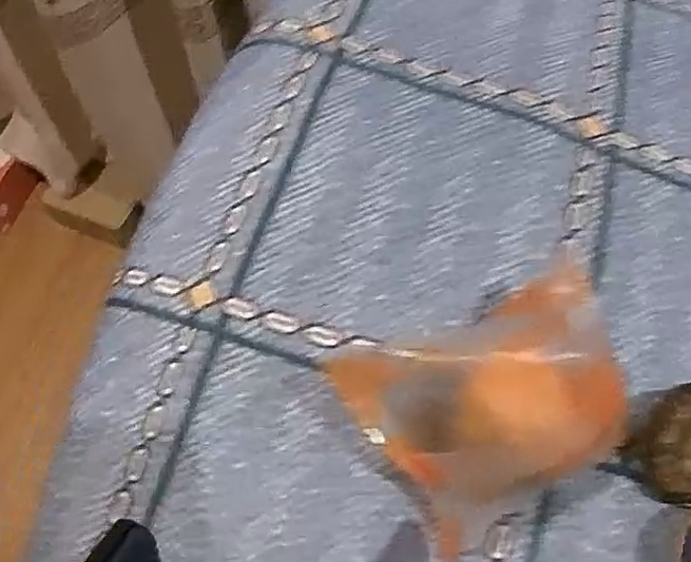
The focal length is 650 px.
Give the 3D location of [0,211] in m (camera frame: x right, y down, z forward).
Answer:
(-0.684, -0.148, 1.153)

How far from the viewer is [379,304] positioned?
0.771 feet

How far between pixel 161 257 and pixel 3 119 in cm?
117.5

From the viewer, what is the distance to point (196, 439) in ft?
0.706

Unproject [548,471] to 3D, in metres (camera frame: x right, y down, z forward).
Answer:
(0.060, 0.057, 0.182)

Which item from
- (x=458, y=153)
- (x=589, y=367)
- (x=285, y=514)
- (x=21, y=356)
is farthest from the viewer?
(x=21, y=356)

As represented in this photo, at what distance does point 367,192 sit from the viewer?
0.831 feet

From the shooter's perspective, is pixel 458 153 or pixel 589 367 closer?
pixel 589 367

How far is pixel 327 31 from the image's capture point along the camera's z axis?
0.929ft

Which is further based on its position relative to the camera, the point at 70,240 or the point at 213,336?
the point at 70,240

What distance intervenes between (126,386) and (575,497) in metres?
0.166

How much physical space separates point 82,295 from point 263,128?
94.8 centimetres

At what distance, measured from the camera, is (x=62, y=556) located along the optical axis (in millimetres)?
202

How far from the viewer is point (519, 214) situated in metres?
0.250

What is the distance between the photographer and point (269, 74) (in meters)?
0.274

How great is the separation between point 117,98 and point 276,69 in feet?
2.160

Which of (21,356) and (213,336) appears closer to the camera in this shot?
(213,336)

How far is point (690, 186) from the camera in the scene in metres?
0.255

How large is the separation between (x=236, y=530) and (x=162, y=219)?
124 millimetres

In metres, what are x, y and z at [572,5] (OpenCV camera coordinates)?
(0.117, -0.150, 0.310)

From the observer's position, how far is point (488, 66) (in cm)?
28.1

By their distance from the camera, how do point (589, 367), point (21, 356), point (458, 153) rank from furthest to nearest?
point (21, 356), point (458, 153), point (589, 367)

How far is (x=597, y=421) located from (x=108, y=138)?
0.891m
